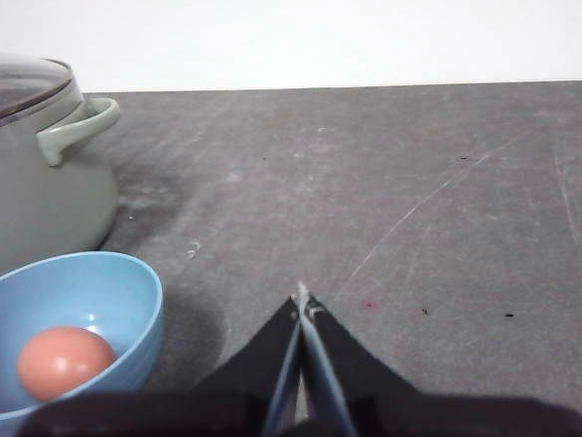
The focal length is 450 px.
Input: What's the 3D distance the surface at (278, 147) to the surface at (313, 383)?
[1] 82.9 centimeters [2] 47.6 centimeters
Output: [2]
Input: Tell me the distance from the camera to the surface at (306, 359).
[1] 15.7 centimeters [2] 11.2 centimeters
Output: [2]
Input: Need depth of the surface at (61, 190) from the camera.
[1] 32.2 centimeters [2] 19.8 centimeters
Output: [1]
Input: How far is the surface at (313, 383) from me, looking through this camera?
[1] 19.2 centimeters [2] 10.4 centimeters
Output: [2]
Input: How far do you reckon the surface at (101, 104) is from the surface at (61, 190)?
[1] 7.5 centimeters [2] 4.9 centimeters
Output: [1]
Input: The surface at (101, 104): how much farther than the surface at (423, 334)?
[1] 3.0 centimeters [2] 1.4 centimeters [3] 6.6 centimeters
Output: [3]
